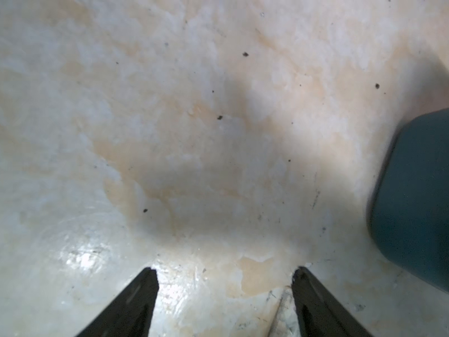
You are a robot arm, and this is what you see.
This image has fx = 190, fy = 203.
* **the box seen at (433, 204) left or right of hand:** right
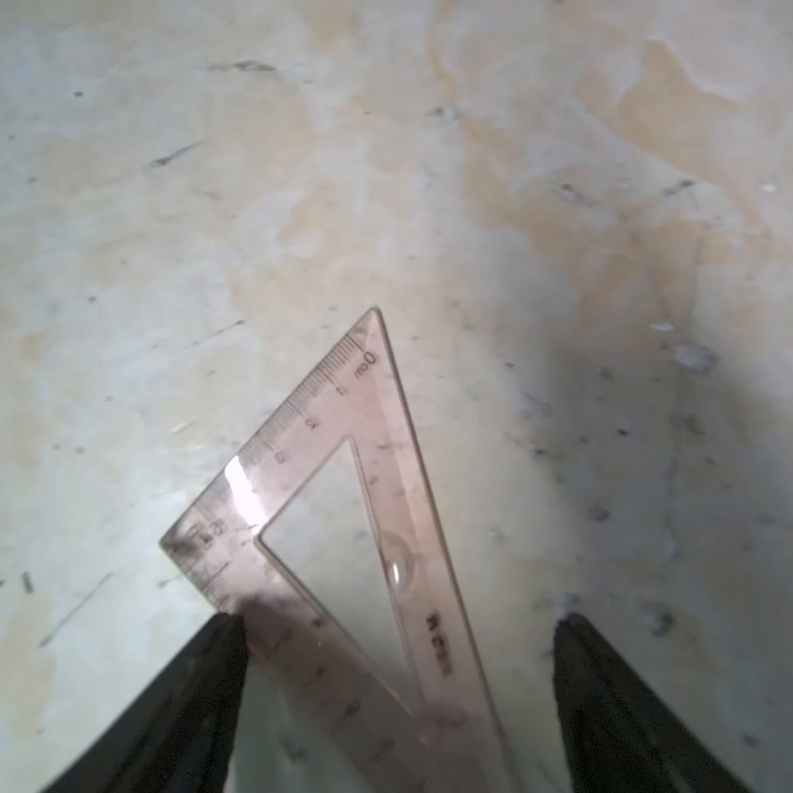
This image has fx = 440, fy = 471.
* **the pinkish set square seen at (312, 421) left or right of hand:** left
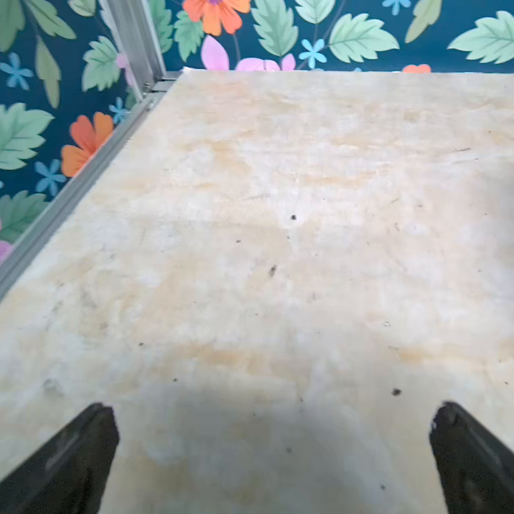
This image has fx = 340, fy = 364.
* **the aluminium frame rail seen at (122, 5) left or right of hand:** left
